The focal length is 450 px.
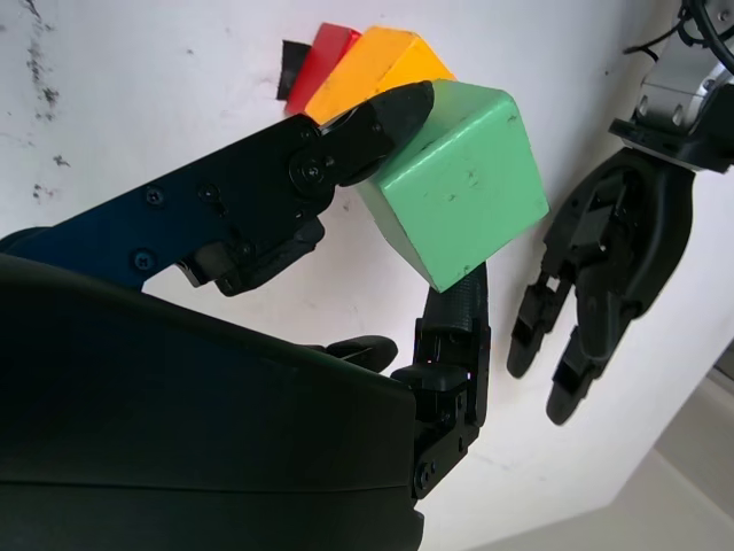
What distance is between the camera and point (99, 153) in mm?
220

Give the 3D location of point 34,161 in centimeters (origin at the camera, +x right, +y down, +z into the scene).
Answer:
(-16.2, -5.5, 21.2)

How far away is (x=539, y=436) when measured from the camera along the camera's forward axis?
1.847 ft

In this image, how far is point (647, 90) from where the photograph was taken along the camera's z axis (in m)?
0.272

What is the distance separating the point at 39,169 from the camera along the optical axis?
21.4 cm

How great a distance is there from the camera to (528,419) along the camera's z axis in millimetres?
528

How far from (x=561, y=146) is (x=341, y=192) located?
170 millimetres

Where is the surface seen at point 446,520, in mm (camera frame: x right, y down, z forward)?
(91, 319, 585)

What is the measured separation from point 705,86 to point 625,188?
6.4 cm

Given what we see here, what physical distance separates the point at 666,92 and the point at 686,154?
0.126ft

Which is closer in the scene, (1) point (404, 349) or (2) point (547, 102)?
(2) point (547, 102)

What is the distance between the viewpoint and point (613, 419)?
620 mm

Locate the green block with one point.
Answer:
(459,183)

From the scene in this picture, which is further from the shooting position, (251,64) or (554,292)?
(554,292)

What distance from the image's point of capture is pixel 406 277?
34.0 cm

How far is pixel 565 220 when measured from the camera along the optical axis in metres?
0.309

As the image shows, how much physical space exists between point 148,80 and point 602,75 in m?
0.286

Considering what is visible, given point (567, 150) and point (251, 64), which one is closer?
point (251, 64)
